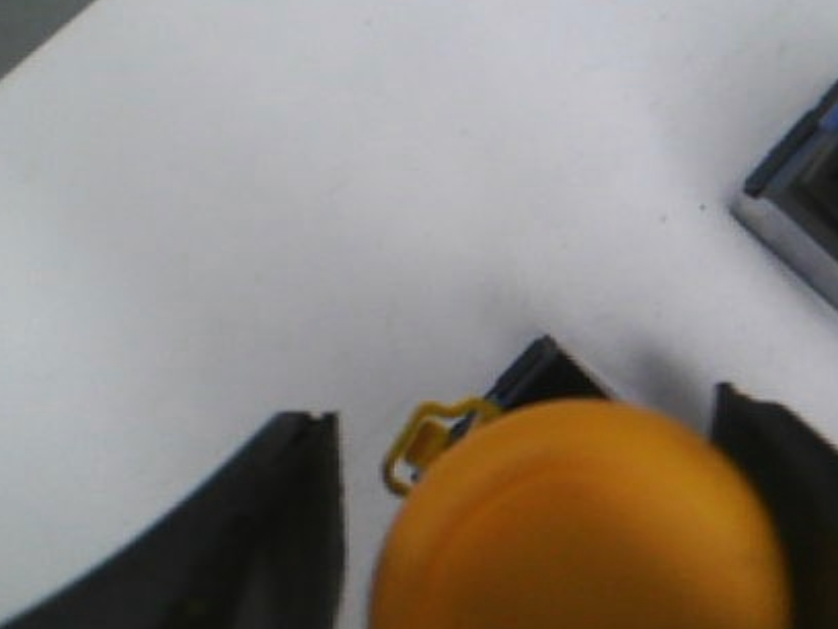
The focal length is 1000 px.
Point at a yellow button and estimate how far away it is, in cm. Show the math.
Pixel: (580, 597)
Endpoints: (372, 587), (787, 587)
Apparent size = 787 − 372 = 415 px
Actual size ≈ 3.7 cm
Distance from the camera = focal length × actual size ÷ apparent size = 1000 × 3.7 ÷ 415 = 8.9 cm
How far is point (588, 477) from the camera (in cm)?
8.9
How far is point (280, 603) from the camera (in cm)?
9.6
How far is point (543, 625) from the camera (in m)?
0.087
